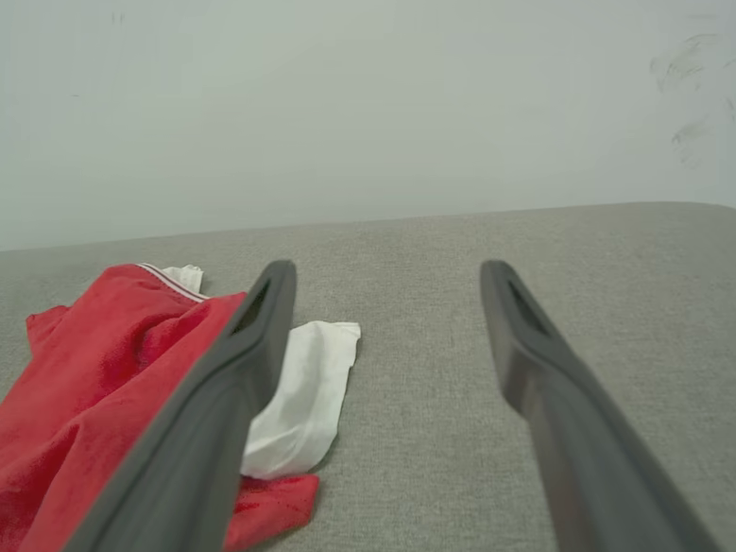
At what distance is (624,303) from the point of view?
1.060ft

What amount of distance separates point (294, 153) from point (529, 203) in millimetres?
356

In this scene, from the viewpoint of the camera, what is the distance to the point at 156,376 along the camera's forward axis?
23.5cm

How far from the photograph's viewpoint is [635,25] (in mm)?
536

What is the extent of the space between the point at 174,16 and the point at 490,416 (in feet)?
2.063

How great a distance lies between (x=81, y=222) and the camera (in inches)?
30.15

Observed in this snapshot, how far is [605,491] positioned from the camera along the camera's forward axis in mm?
58

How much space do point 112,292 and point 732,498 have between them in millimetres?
359

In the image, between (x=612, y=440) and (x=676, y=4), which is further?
(x=676, y=4)

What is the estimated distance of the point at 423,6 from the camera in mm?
553

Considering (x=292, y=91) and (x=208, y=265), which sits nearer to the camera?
(x=208, y=265)

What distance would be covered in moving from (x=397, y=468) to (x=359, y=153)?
1.654 ft

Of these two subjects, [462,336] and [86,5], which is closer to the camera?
[462,336]

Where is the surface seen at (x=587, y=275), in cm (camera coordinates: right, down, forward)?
(17.3, -0.1, 35.5)

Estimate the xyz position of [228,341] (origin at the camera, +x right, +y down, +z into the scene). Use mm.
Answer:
(-26, 12, 86)

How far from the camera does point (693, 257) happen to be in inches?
14.52

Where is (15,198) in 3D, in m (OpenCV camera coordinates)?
(-0.588, -0.128, 0.757)

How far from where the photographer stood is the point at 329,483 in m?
0.235

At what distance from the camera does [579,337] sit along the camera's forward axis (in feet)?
0.973

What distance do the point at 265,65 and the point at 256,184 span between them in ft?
0.571

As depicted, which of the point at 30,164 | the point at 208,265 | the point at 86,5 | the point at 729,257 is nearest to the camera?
the point at 729,257

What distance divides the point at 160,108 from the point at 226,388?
69.0cm

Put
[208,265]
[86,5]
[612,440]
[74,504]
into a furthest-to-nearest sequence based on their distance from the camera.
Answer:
[86,5], [208,265], [74,504], [612,440]
